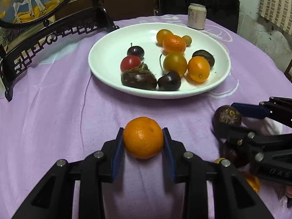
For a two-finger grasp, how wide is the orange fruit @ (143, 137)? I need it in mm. The orange fruit @ (143, 137): about 35 millimetres.
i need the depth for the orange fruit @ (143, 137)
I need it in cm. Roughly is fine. 10 centimetres from the camera.
